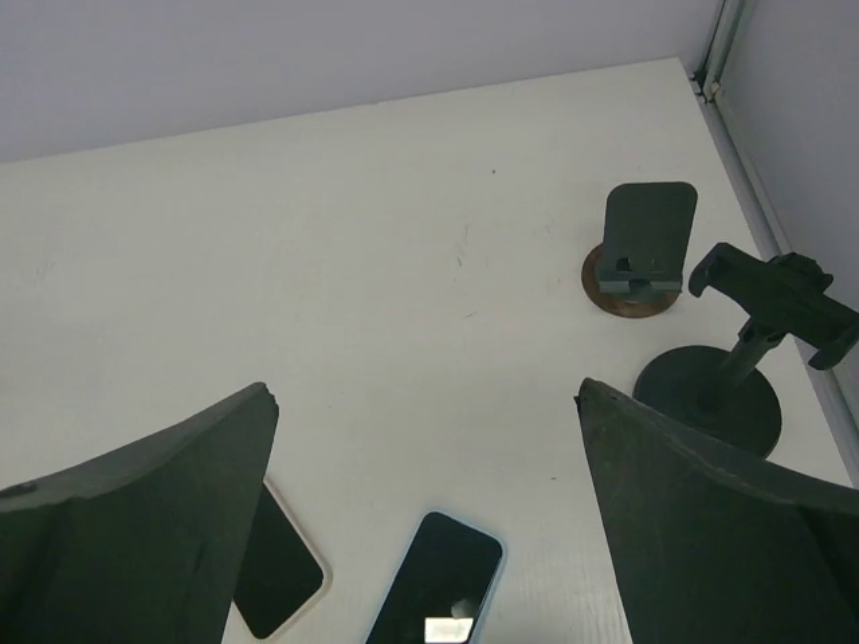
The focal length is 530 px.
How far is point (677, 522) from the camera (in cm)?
9.0
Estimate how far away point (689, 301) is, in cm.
48.8
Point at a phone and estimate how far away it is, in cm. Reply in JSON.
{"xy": [436, 597], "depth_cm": 39.4}
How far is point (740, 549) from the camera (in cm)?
7.1
